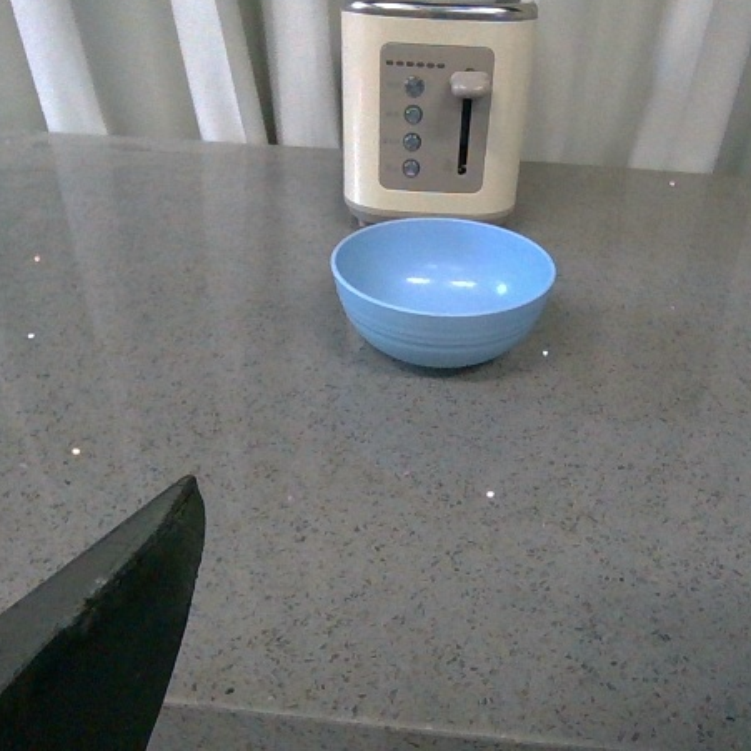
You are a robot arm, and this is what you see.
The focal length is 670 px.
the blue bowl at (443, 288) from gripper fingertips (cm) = 37
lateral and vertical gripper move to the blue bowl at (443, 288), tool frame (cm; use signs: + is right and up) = 1, -12
